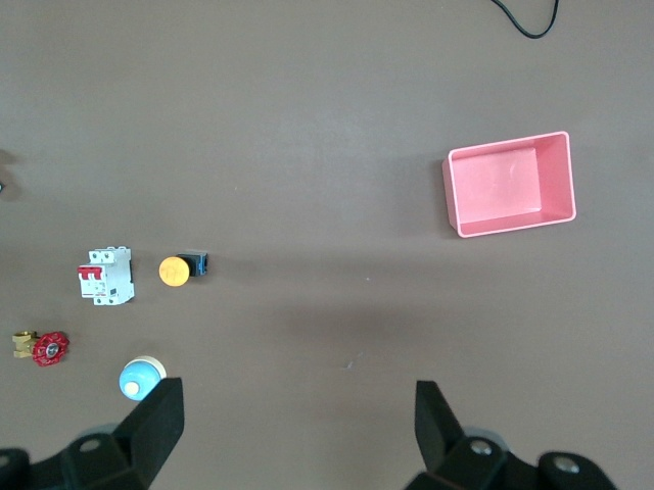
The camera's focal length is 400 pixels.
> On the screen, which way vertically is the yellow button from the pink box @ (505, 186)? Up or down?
down
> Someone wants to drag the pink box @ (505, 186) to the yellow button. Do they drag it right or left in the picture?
left
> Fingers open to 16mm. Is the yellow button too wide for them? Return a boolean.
true
